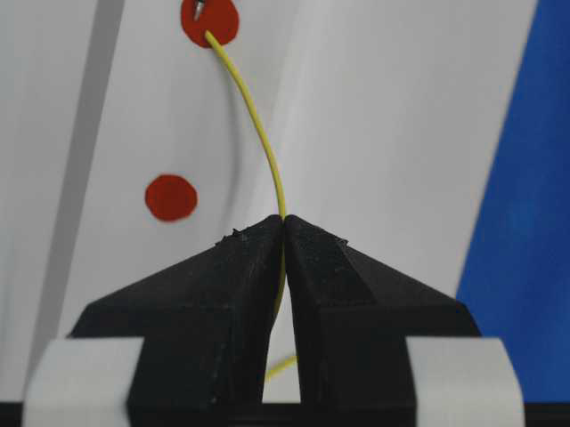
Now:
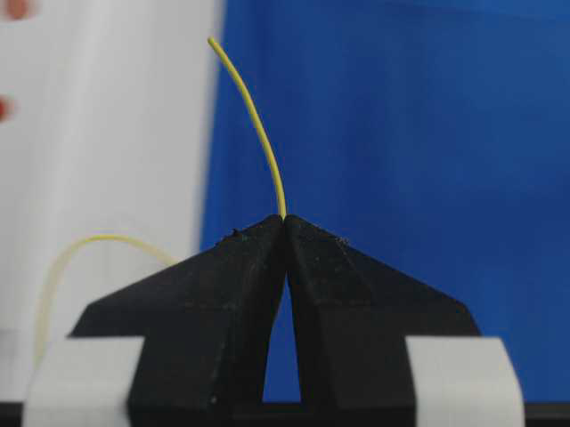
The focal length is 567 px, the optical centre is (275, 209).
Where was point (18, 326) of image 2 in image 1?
out of view
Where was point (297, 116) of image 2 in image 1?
out of view
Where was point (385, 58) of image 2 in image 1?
out of view
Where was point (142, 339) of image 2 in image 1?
on the gripper
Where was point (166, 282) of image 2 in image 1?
on the gripper
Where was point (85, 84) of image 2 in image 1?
[304, 152]
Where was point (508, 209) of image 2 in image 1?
out of view
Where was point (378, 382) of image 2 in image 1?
on the gripper
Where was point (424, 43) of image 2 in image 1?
out of view
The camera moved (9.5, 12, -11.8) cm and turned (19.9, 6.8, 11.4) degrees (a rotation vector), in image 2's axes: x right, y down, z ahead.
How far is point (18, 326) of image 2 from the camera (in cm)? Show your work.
Same point in image 1: out of view, so can't triangulate
Depth ~ 27.2 cm
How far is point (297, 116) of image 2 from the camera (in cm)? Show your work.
Same point in image 1: out of view, so can't triangulate
Depth ~ 33.9 cm
